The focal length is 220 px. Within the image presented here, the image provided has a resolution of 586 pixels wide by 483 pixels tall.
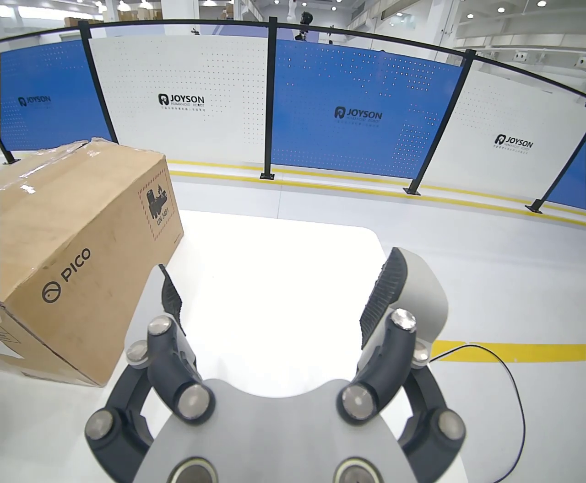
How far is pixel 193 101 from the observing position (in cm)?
183.0

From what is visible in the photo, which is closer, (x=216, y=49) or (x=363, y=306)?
(x=363, y=306)

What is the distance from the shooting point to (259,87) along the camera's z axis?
1763 mm

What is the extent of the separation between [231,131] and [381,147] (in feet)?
4.586

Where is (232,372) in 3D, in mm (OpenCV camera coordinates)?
(-69, 163, 270)

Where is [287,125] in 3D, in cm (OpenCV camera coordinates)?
(-0.6, -102.7, 194.7)

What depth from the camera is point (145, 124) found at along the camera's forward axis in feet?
6.357

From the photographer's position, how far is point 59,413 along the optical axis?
216 mm

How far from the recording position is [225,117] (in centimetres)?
191.7

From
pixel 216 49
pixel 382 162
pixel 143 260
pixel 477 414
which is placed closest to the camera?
pixel 143 260

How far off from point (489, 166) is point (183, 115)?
2930 mm

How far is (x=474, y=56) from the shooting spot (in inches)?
59.76

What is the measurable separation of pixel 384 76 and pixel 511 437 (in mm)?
2213

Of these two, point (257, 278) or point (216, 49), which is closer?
point (257, 278)

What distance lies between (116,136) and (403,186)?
2.813 metres

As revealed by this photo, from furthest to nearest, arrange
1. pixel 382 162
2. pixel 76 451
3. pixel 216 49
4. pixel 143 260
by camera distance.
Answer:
1. pixel 382 162
2. pixel 216 49
3. pixel 143 260
4. pixel 76 451

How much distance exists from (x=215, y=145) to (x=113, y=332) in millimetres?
2135

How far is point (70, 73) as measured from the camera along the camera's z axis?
1463 millimetres

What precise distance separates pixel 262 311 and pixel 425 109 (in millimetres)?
2242

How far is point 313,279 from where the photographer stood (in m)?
0.392

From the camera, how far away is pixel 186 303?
1.106 feet

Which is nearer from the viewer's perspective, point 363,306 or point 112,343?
point 112,343

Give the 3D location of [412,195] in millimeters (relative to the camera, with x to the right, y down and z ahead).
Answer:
(1190, -424, 2082)
